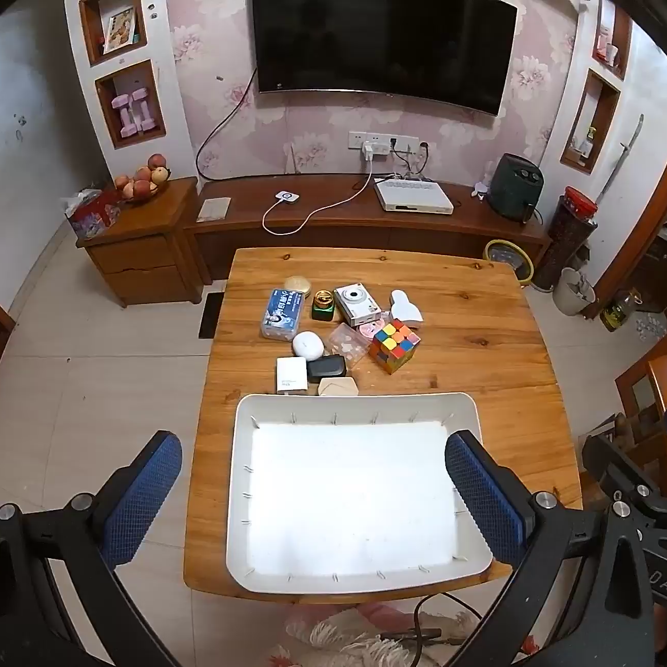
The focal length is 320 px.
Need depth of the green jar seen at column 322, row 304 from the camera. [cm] It's roughly 51.7 cm from the lens.
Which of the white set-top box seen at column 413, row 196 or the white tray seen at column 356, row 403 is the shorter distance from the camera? The white tray, by the look of it.
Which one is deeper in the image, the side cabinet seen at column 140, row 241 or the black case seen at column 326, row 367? The side cabinet is farther.
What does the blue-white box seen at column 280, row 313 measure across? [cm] About 5.6 cm across.
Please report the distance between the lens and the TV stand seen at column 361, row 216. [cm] The camera is 116.9 cm from the TV stand seen at column 361, row 216.
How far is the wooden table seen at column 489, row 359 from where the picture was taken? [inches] 19.6 in or so.
